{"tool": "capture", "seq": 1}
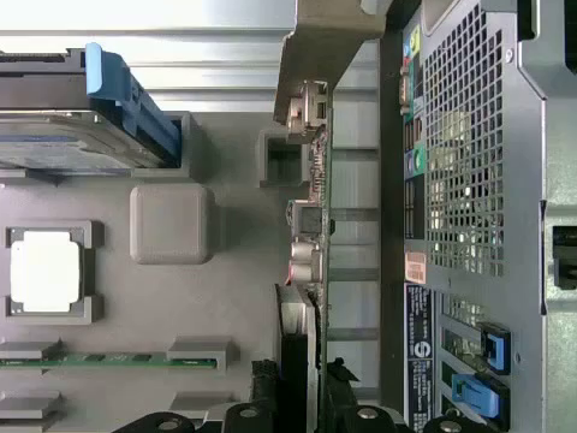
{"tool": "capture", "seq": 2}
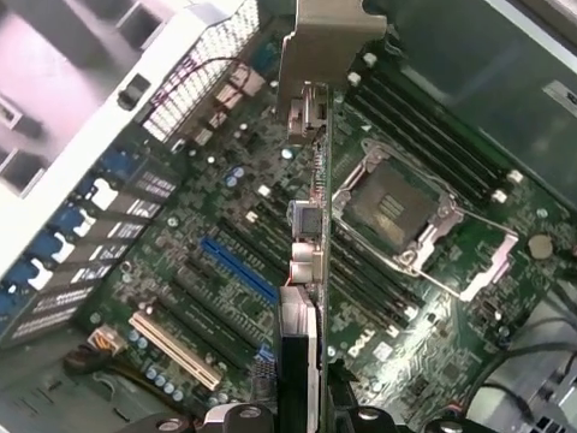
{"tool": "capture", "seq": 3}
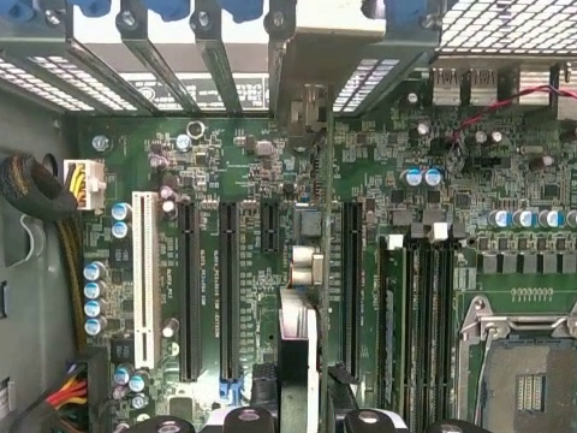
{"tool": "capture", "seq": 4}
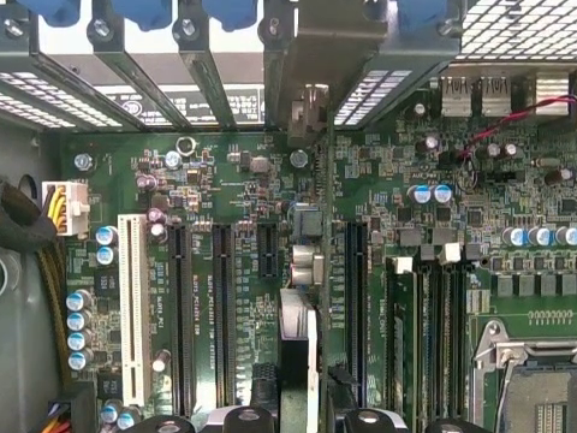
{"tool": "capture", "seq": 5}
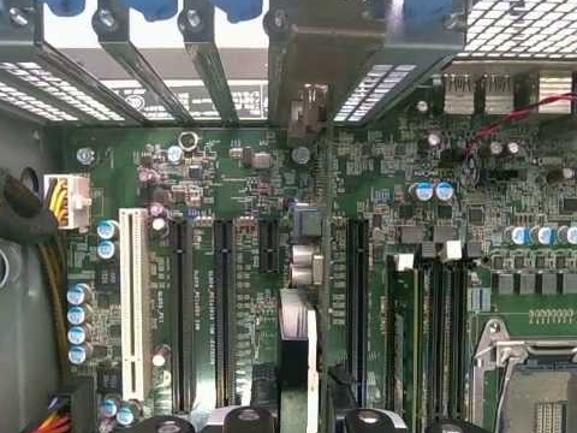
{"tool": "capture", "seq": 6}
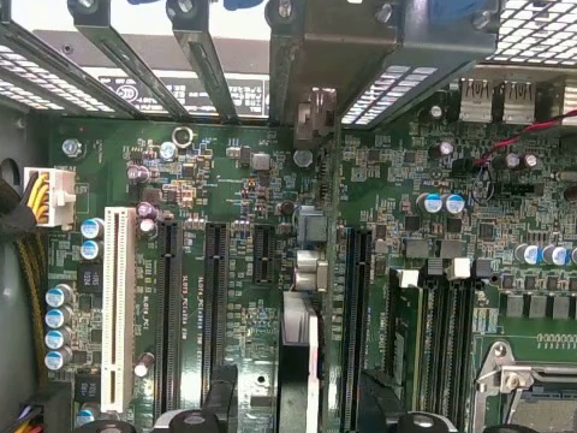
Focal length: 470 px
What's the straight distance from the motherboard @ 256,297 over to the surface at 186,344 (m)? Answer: roughly 0.037 metres
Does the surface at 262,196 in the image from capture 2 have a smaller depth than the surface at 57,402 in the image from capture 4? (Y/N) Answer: N
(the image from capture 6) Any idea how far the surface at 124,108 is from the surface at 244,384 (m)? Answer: roughly 0.127 metres
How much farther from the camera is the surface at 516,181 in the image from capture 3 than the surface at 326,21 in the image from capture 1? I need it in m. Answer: 0.129 metres
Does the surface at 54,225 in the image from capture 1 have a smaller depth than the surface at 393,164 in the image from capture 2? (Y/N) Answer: Y
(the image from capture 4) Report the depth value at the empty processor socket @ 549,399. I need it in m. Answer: roughly 0.227 metres
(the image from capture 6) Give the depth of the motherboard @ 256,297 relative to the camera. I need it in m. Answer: roughly 0.208 metres
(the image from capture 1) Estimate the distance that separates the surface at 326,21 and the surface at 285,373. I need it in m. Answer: roughly 0.094 metres
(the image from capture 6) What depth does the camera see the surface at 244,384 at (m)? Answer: roughly 0.208 metres
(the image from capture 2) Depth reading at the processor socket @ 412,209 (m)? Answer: roughly 0.383 metres
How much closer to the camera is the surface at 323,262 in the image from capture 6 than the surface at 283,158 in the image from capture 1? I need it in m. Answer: 0.079 metres
